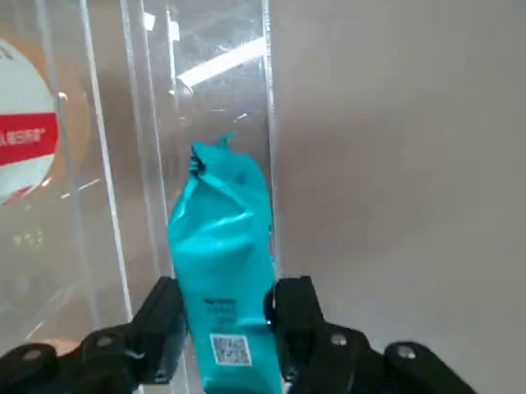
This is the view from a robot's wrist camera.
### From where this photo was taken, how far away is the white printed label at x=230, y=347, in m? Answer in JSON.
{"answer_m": 0.13}

